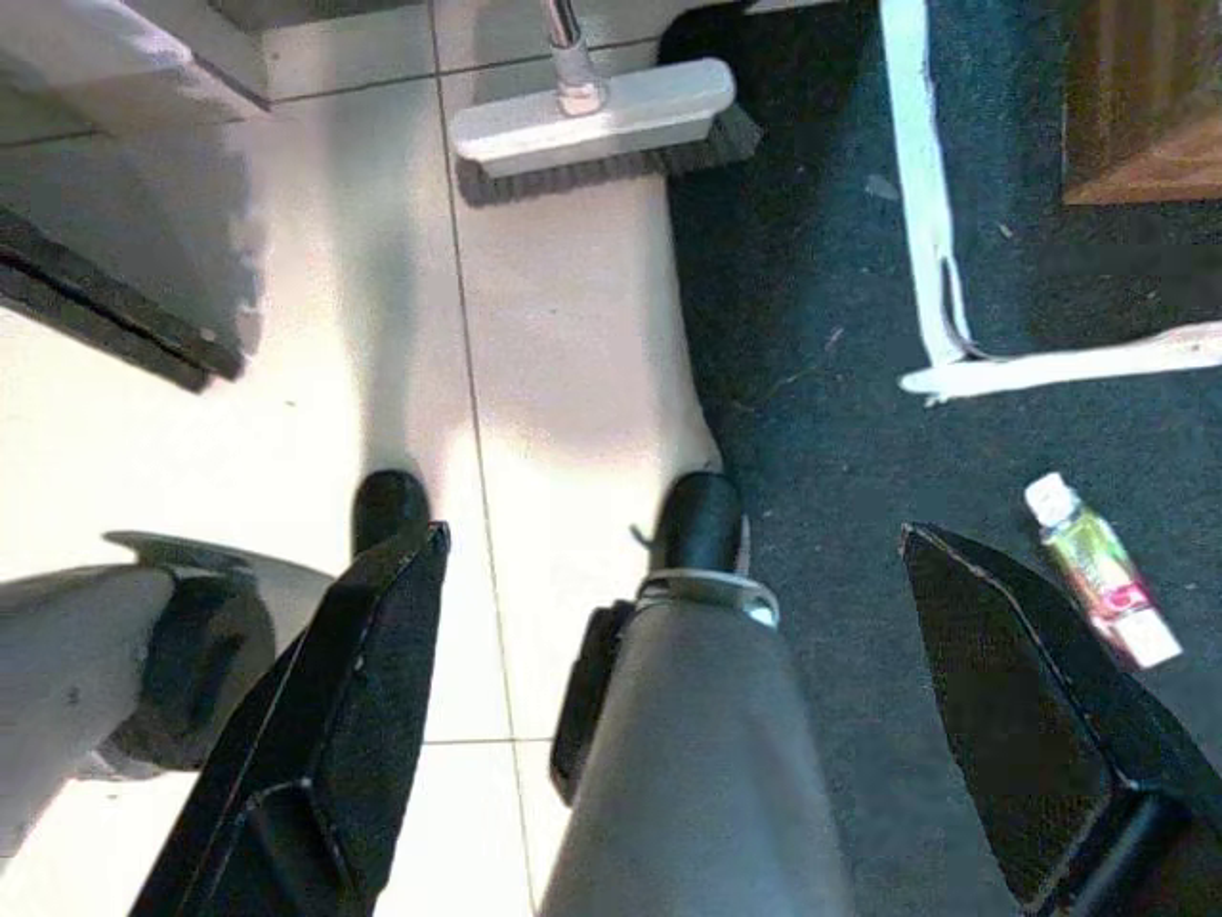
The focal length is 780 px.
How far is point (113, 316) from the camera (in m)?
0.569
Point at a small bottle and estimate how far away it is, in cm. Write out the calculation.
Position in the image: (1093, 558)
Endpoints: (1043, 478), (1155, 663)
Apparent span = sqrt((1155 - 1043)^2 + (663 - 478)^2) = 216 px
Physical span ≈ 15.5 cm
Distance from the camera = focal length * physical span / apparent span = 780 * 15.5 / 216 = 56.0 cm
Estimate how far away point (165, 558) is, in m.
0.339
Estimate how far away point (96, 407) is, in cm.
65.5
